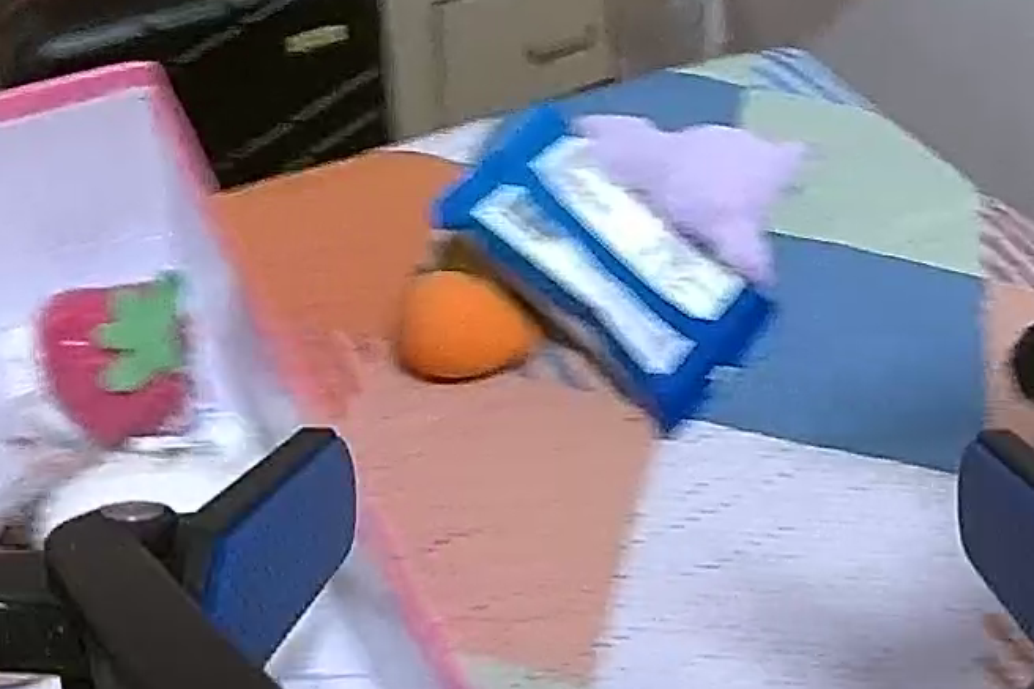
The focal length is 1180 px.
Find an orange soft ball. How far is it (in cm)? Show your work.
Pixel: (462, 325)
Opposite edges: (396, 327), (539, 327)
Span in pixels = 539 - 396 = 143 px
Real span ~ 5.6 cm
Depth = focal length * real span / span in pixels = 1180 * 5.6 / 143 = 46.2 cm
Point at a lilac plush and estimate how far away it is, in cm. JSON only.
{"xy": [711, 180], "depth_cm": 50.2}
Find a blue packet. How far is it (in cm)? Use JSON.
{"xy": [617, 275], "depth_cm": 45.1}
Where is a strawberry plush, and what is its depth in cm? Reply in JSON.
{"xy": [112, 353], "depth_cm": 35.9}
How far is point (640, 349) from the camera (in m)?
0.43
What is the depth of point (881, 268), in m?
0.52
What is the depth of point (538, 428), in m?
0.43
